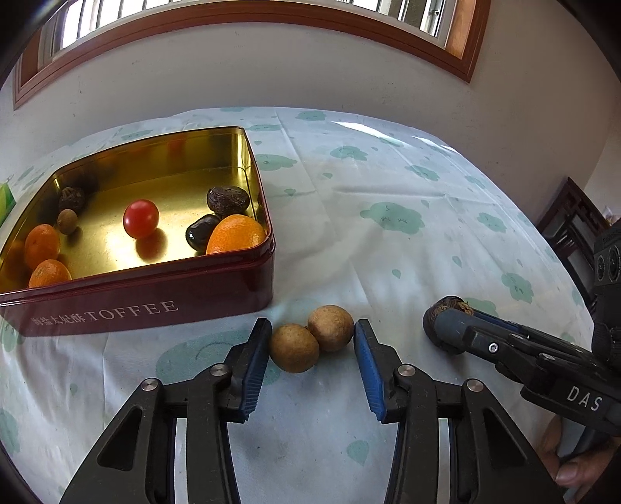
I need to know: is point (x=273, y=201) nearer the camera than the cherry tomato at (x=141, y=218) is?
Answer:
Nope.
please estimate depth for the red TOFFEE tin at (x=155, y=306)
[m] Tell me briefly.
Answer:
About 0.100 m.
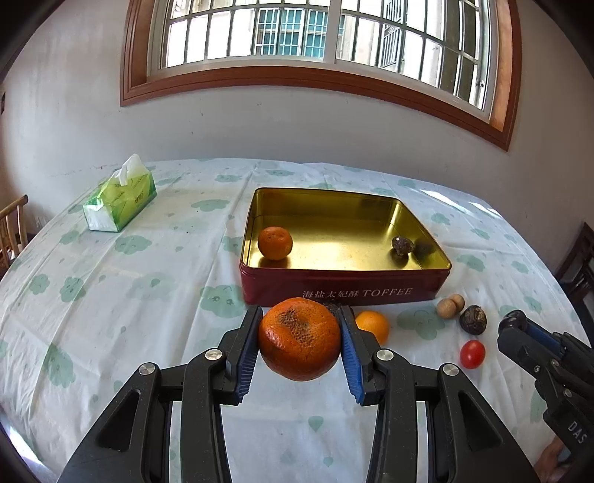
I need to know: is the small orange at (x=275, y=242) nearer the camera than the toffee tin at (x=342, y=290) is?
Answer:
Nope.
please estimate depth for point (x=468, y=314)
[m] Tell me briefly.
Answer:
About 0.205 m.
